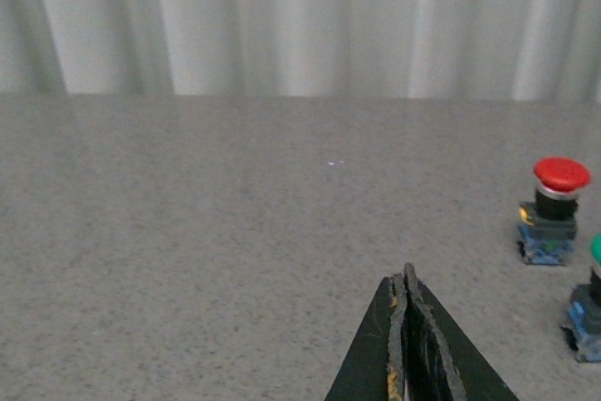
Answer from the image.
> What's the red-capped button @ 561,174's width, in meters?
About 0.038 m.
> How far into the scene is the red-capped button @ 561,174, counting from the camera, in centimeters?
The depth is 34.7 cm.
